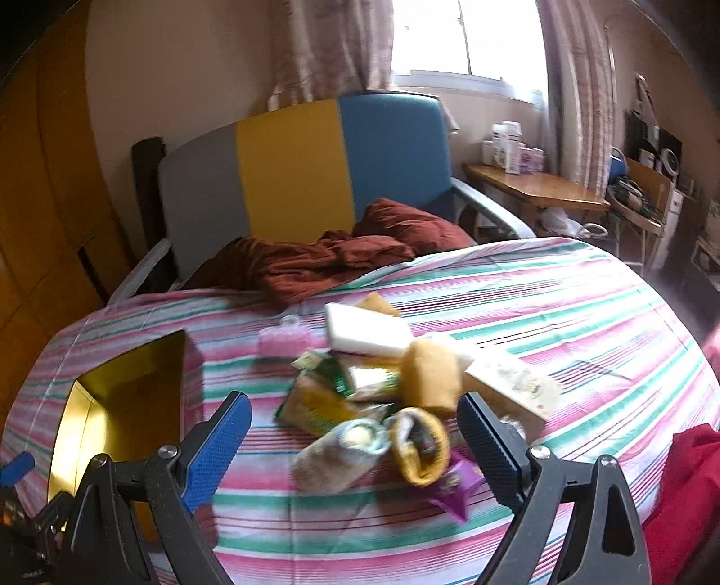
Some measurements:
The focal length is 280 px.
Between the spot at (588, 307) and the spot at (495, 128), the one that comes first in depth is the spot at (588, 307).
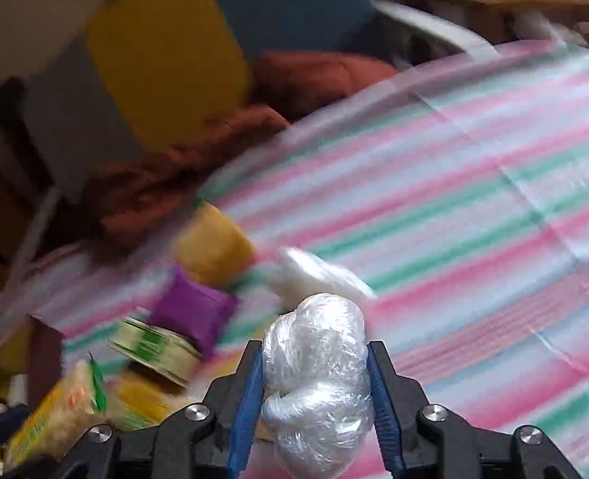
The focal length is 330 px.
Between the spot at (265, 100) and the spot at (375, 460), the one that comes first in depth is the spot at (375, 460).
